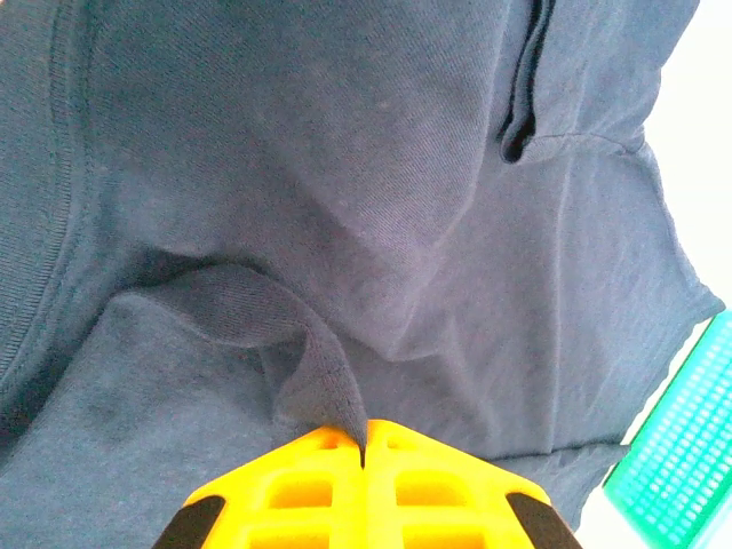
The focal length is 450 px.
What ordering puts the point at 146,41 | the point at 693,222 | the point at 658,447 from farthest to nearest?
1. the point at 658,447
2. the point at 693,222
3. the point at 146,41

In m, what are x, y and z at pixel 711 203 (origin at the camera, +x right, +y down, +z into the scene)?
(0.308, -0.064, 0.388)

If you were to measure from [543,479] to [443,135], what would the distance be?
0.384 meters

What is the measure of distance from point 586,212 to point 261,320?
0.720ft

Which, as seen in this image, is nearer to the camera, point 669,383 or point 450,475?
point 450,475

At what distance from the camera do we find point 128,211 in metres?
0.115

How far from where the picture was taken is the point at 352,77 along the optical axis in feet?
0.339

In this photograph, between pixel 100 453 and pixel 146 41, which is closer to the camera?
pixel 146 41

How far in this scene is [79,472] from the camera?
132 mm

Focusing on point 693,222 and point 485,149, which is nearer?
point 485,149

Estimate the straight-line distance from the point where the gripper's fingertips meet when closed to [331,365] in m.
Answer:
0.022

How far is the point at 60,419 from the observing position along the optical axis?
0.394 feet

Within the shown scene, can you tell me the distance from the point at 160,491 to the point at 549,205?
0.222m

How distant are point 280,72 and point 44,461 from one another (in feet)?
0.401

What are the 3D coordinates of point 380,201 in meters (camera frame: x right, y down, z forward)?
(0.006, -0.021, 0.128)

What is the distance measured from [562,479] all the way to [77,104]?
0.488m

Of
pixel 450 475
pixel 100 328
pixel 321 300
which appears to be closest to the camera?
pixel 450 475

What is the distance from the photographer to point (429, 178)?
0.423ft

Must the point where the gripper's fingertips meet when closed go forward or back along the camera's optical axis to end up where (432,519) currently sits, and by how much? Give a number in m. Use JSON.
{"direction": "back", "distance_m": 0.034}

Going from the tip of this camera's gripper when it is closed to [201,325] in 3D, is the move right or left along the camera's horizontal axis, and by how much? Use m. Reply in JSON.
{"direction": "left", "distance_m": 0.045}

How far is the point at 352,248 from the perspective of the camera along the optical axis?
0.455 ft

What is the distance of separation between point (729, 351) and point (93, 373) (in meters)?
0.641

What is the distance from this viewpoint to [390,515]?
0.192ft

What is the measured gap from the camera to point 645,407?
548mm

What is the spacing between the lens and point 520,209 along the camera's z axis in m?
0.226

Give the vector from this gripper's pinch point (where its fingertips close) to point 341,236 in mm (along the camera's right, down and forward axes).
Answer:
(-6, -47, 42)

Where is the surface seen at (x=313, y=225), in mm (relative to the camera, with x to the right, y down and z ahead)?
(-13, -15, 132)
